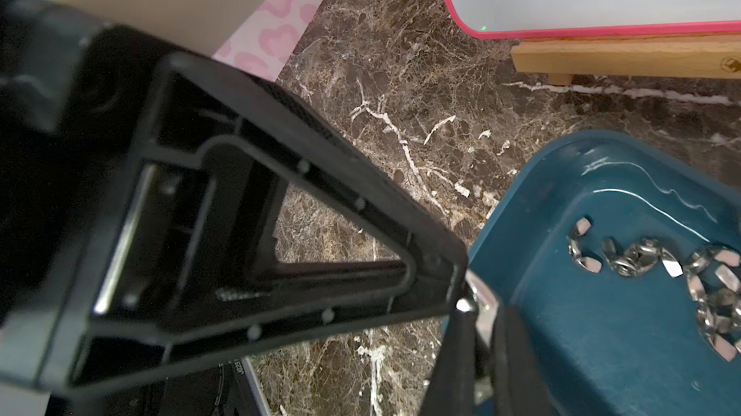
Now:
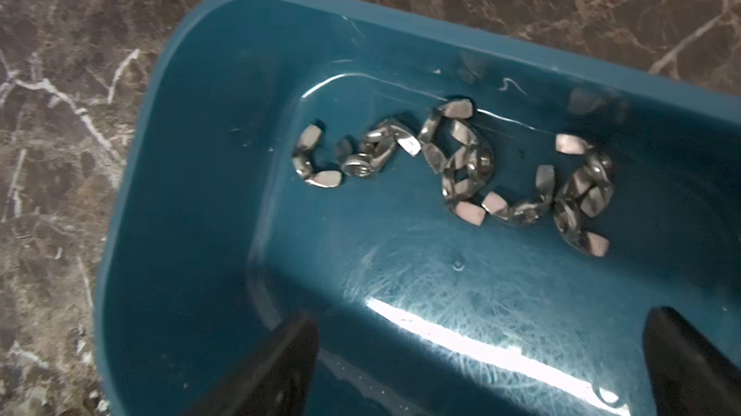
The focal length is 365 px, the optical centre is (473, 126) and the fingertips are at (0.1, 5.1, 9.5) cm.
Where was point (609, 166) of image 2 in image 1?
out of view
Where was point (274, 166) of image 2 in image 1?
[546, 237]
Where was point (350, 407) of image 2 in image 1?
out of view
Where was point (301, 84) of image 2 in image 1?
[587, 187]
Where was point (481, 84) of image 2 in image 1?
out of view
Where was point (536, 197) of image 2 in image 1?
out of view
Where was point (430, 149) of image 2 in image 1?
[693, 278]
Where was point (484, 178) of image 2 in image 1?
out of view
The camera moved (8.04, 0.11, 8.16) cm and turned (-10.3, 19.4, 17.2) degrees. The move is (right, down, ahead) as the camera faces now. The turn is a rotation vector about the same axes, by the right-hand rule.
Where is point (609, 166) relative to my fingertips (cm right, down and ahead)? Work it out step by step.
Match in image 1: out of view, so can't triangulate
Depth by eye ≈ 14.5 cm
Right of the camera = (x - centre x) × depth / focal length = (609 - 473) × 14.5 / 365 = 5.4 cm
Down from the camera = (y - centre y) × depth / focal length = (166 - 126) × 14.5 / 365 = 1.6 cm
Offset = (right, down, depth) - fingertips = (5.4, 1.6, 14.5) - (0.1, 5.1, 9.5) = (5.3, -3.5, 5.0) cm
Would the fingertips close on that exact spot? no
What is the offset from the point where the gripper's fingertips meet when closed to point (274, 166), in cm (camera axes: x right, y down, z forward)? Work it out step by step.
Match in image 1: (546, 237)
Lens distortion: small
Without the rotation = (546, 237) rotated by (10.3, -19.4, -17.2) degrees = (441, 160)
Parallax in x = 441 - 274 = 167 px
Pixels from centre = 441 - 473 = -32 px
Depth = (focal length × move right - pixels from centre × move ahead) / parallax = (365 × 8.04 - (-32) × 8.16) / 167 = (2934.6 - (-261.12)) / 167 = 3195.72 / 167 = 19.1 cm
Right of the camera ≈ -10.4 cm
Down from the camera ≈ 1.9 cm
Offset = (right, down, depth) - fingertips = (-10.4, 1.9, 19.1) - (0.1, 5.1, 9.5) = (-10.5, -3.2, 9.6) cm
Would the fingertips close on that exact spot? no
